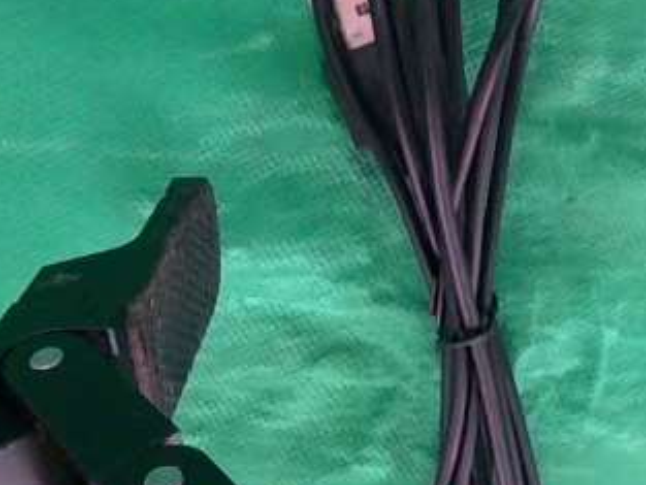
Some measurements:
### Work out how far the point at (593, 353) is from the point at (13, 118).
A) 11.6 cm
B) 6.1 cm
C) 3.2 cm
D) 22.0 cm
A) 11.6 cm

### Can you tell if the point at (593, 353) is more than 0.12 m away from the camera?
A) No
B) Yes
B) Yes

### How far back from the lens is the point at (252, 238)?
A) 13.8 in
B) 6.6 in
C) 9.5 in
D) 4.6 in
B) 6.6 in

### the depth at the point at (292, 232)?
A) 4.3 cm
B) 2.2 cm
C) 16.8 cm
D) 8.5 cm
C) 16.8 cm

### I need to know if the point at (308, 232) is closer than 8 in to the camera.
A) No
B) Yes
B) Yes

